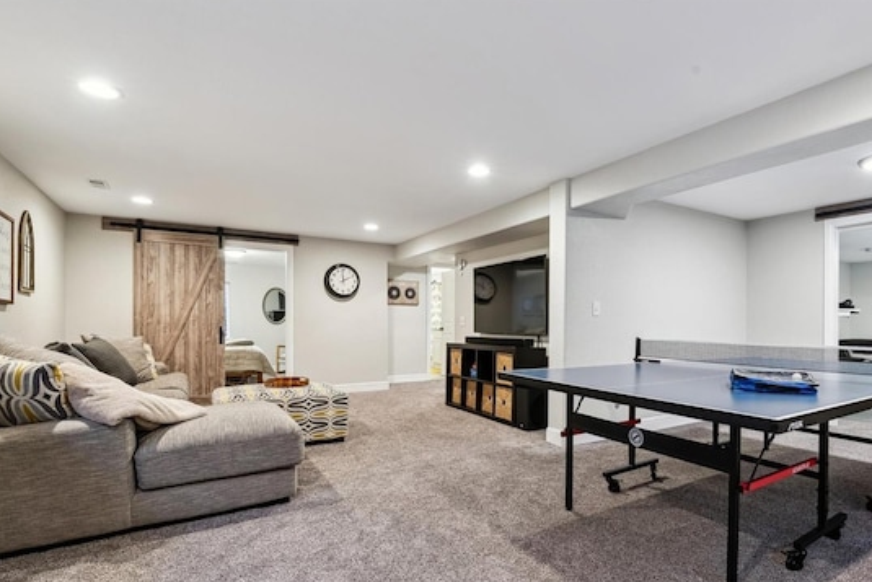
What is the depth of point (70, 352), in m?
3.572
